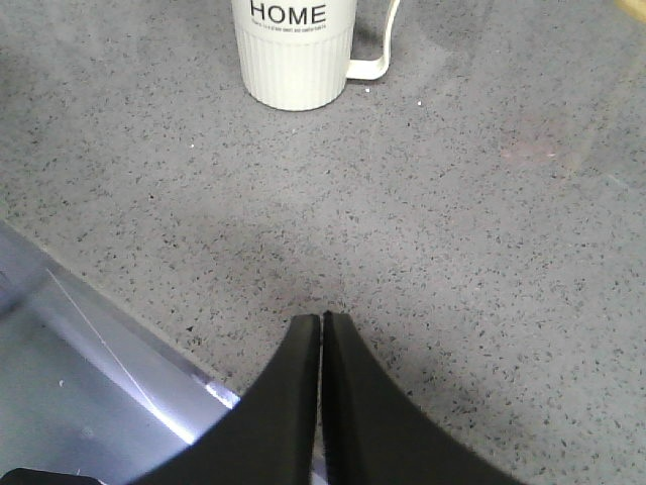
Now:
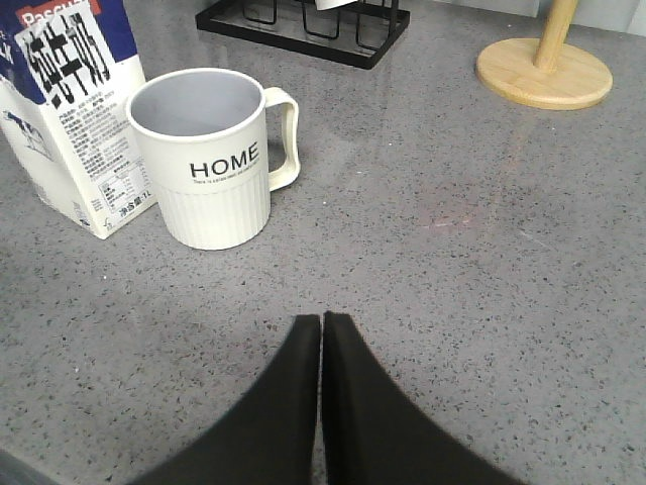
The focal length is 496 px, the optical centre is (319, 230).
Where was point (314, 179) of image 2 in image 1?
[410, 77]
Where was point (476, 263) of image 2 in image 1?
[579, 187]
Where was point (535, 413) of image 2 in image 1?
[621, 344]
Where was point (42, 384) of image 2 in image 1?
[130, 236]
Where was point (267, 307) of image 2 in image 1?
[351, 199]
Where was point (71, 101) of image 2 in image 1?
out of view
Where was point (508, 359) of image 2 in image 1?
[600, 287]
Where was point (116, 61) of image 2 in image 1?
out of view
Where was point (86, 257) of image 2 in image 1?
[174, 123]
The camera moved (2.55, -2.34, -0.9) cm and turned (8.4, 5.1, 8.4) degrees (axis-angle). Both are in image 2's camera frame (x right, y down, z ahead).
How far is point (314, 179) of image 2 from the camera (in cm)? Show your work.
Match in image 1: (410, 77)
Lens distortion: small
Corrected for the turn = (410, 77) rotated by (-8.4, -5.1, -8.4) degrees = (346, 147)
Disparity in x = 346 - 314 = 32 px
Pixels from centre = 346 - 319 = 27 px
Depth = (focal length * move right - pixels from centre * move ahead) / disparity = (496 * 2.55 - 27 * (-0.9)) / 32 = (1264.8 - (-24.3)) / 32 = 1289.1 / 32 = 40.3 cm
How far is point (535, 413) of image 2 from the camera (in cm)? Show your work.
Match in image 1: (621, 344)
Lens distortion: small
Corrected for the turn = (621, 344) rotated by (-8.4, -5.1, -8.4) degrees = (592, 373)
Disparity in x = 592 - 535 = 57 px
Pixels from centre = 592 - 319 = 273 px
Depth = (focal length * move right - pixels from centre * move ahead) / disparity = (496 * 2.55 - 273 * (-0.9)) / 57 = (1264.8 - (-245.7)) / 57 = 1510.5 / 57 = 26.5 cm
